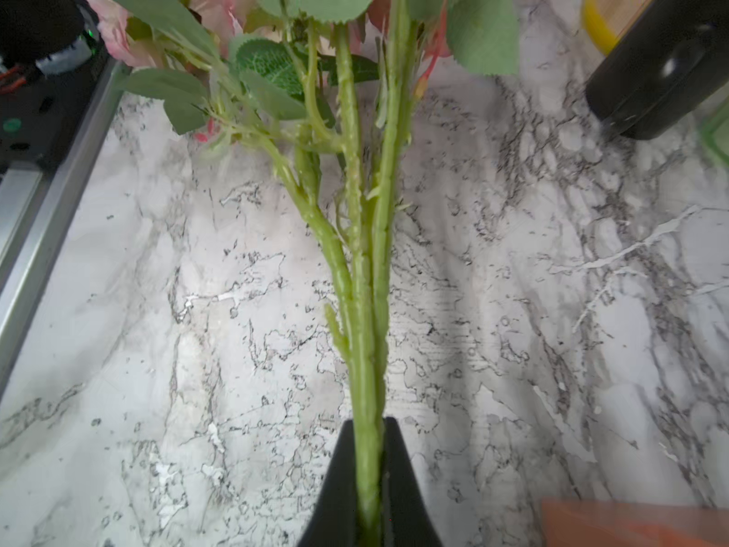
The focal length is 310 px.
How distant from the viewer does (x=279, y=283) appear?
0.200m

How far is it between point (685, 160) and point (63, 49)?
20.68 inches

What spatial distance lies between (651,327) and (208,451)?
11.58 inches

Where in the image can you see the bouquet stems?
[364, 284]

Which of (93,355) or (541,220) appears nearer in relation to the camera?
(93,355)

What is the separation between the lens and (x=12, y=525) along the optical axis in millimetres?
149

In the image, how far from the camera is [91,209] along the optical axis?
0.206m

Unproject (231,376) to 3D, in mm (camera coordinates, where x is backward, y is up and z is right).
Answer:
(-178, -55, -76)

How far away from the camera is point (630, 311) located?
21.5 centimetres

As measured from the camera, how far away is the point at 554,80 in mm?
294

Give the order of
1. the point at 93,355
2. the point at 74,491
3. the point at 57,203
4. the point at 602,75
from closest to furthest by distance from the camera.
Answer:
the point at 74,491, the point at 93,355, the point at 57,203, the point at 602,75

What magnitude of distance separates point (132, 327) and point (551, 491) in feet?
0.843

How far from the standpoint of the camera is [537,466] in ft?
0.578

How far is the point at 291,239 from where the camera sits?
211 mm

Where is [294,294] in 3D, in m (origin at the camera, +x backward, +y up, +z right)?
(-0.198, -0.012, -0.045)

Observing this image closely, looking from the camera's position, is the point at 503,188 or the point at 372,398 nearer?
the point at 372,398

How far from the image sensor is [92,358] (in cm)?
17.5

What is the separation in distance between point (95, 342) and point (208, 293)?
0.063 metres
